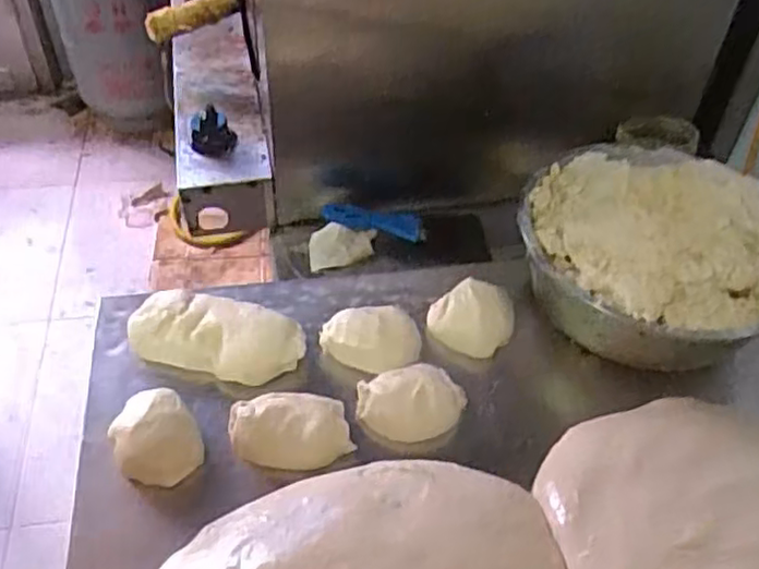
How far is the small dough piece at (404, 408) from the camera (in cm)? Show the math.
Opposite edges: (356, 401), (467, 401)
Real size ≈ 8.9 cm
Apparent size = 467 - 356 = 111 px
Focal length ≈ 740 px
Distance = focal length * real size / apparent size = 740 * 8.9 / 111 = 59.3 cm
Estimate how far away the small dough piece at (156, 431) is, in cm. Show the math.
Opposite edges: (160, 387), (160, 487)
Real size ≈ 7.5 cm
Apparent size = 487 - 387 = 100 px
Distance = focal length * real size / apparent size = 740 * 7.5 / 100 = 55.5 cm
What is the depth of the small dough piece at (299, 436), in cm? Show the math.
Opposite edges: (227, 431), (350, 431)
Real size ≈ 9.4 cm
Apparent size = 350 - 227 = 123 px
Distance = focal length * real size / apparent size = 740 * 9.4 / 123 = 56.6 cm
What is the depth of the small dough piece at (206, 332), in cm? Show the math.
Opposite edges: (127, 320), (305, 355)
Real size ≈ 15.3 cm
Apparent size = sqrt((305 - 127)^2 + (355 - 320)^2) = 181 px
Distance = focal length * real size / apparent size = 740 * 15.3 / 181 = 62.6 cm
